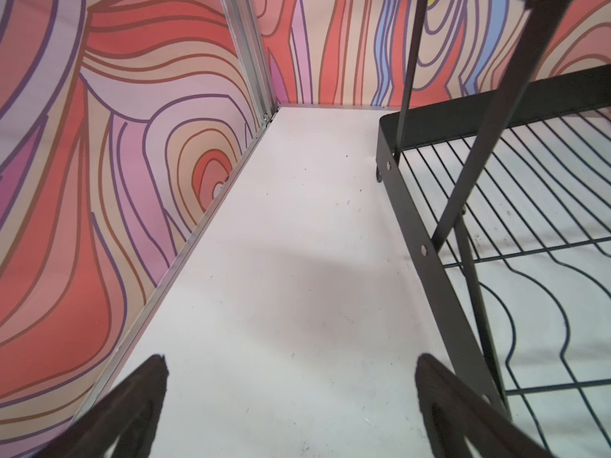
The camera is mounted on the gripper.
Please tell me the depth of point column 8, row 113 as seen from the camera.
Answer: Around 188 mm
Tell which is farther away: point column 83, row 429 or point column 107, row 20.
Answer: Point column 107, row 20
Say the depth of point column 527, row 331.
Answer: Around 210 mm
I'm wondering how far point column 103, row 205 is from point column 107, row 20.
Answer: Around 172 mm
